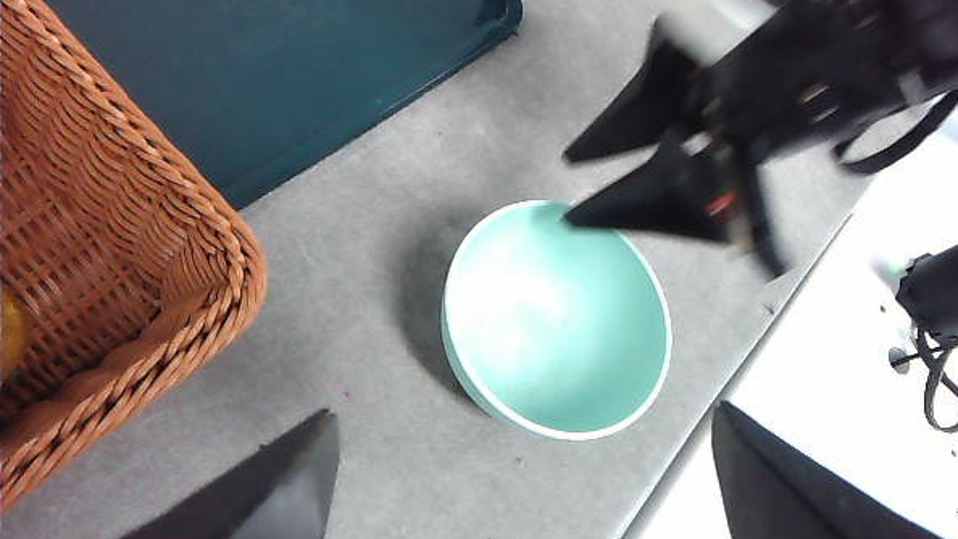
Which way should I jog the tool to line it up with the empty mint-green bowl at x=557, y=318, left or right? -> right
Must the jaws be moved left so they line up with the plate at x=276, y=23? Reply YES or NO. -> YES
How far to the left or right of where the gripper is pointing is the wicker basket at x=97, y=268, in inches? -> left by 7 inches
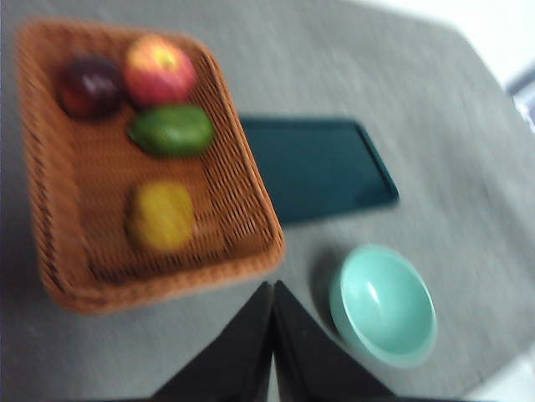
Which way should I jog the tool to line it up with the yellowish fruit at x=161, y=217, left or right? -> left
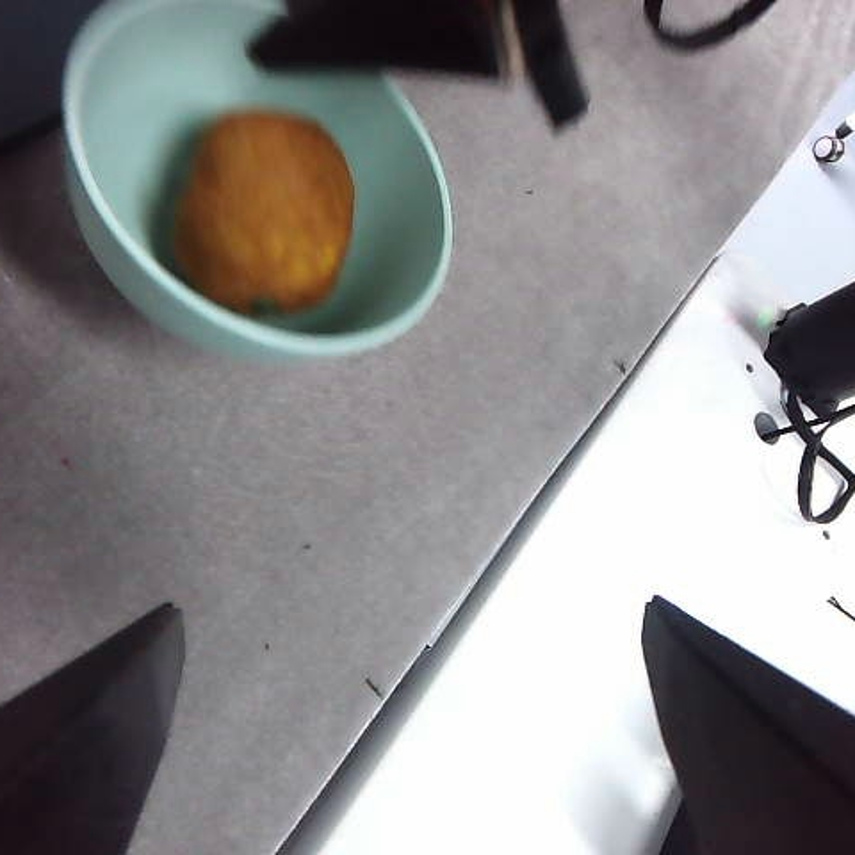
Which way should I jog the tool to line it up with the yellowish fruit at x=264, y=211, left or right? -> left
